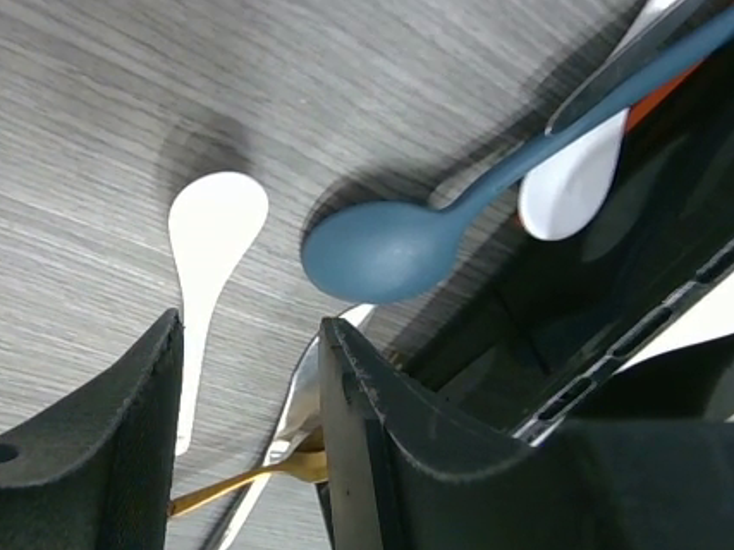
How far is it from the fingertips to the blue spoon seen at <382, 250>? Report lengths in centimetres. ~5.4 cm
How far in the gripper's pointing direction does the small white ceramic spoon seen at <219, 215> lie beyond the fingertips? Report lengths in centimetres. ~3.5 cm
To get my fingers lined up with the small white ceramic spoon seen at <219, 215>, which way and how far do I move sideways? Report lengths in centimetres. Left: 1.0 cm
